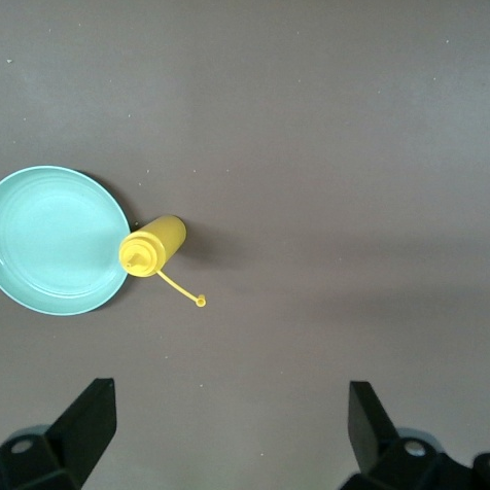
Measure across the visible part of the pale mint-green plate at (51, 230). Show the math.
True size ≈ 19.6 cm
Edge pixels: (47, 313), (57, 167)
Size in pixels = √((57 - 47)² + (313 - 167)²) = 146 px
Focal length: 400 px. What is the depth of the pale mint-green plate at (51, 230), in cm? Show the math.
Depth = focal length × true size / size in pixels = 400 × 19.6 / 146 = 53.7 cm
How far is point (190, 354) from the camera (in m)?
0.579
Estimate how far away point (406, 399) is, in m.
0.601
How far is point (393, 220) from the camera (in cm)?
54.1
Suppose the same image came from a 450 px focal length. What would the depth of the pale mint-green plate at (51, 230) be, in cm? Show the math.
Depth = focal length × true size / size in pixels = 450 × 19.6 / 146 = 60.4 cm
